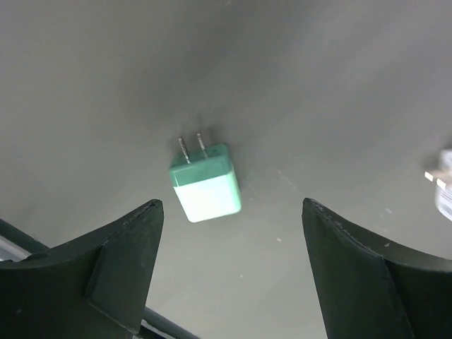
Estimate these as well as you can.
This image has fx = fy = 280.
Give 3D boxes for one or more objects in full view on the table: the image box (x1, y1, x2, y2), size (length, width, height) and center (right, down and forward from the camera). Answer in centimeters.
1. green white power adapter: [169, 133, 242, 222]; [5.2, 4.1, 2.7]; [-1.4, 0.5, 19.6] cm

